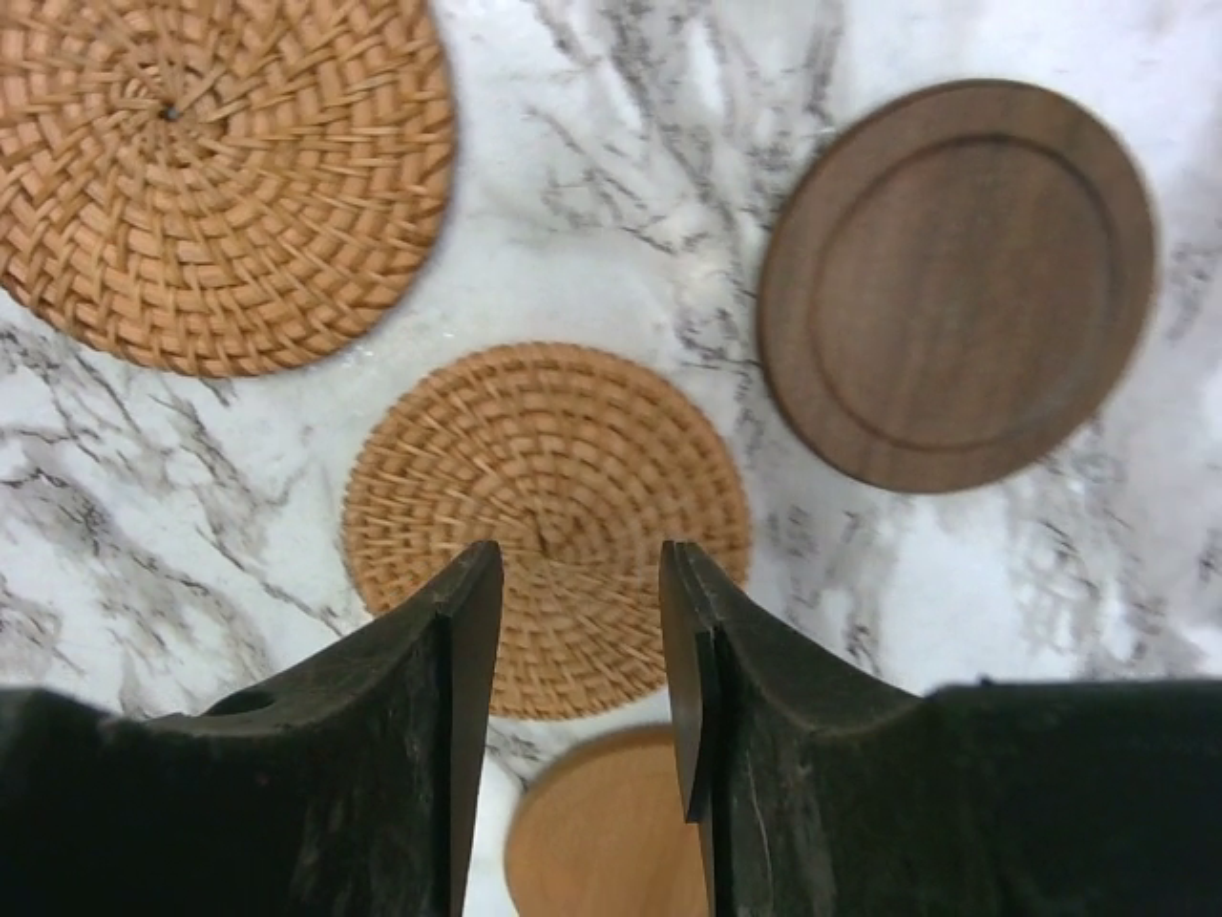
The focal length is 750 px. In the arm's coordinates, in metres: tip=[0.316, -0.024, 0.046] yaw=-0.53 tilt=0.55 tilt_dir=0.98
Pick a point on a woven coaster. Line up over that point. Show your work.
Woven coaster: at (554, 449)
Going straight down, the gripper lands at: (578, 498)
Offset right in the image: about -0.006 m
Offset up in the image: about 0.012 m
Image right, in the arm's axes = (cos(yaw), sin(yaw)) = (cos(-0.53), sin(-0.53)) = (0.863, -0.506)
Image up, in the arm's axes = (-sin(yaw), cos(yaw)) = (0.506, 0.863)
Move = offset right * image right + offset up * image up = -0.006 * (0.863, -0.506) + 0.012 * (0.506, 0.863) = (0.001, 0.013) m
Target = tip + move = (0.316, -0.024) + (0.001, 0.013) = (0.317, -0.011) m
Distance to move = sqrt(0.001^2 + 0.013^2) = 0.013 m
Already lined up (within 0.02 m)? 0.013 < 0.02, so yes
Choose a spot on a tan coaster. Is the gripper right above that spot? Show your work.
Tan coaster: at (600, 841)
Going straight down, the gripper lands at: (578, 498)
Offset right in the image: about 0.004 m
Offset up in the image: about -0.104 m
Image right, in the arm's axes = (cos(yaw), sin(yaw)) = (cos(-0.53), sin(-0.53)) = (0.863, -0.506)
Image up, in the arm's axes = (-sin(yaw), cos(yaw)) = (0.506, 0.863)
Move = offset right * image right + offset up * image up = 0.004 * (0.863, -0.506) + (-0.104) * (0.506, 0.863) = (-0.049, -0.092) m
Target = tip + move = (0.316, -0.024) + (-0.049, -0.092) = (0.267, -0.116) m
Distance to move = sqrt((-0.049)^2 + (-0.092)^2) = 0.104 m
Lined up (within 0.02 m)? 0.104 >= 0.02, so no
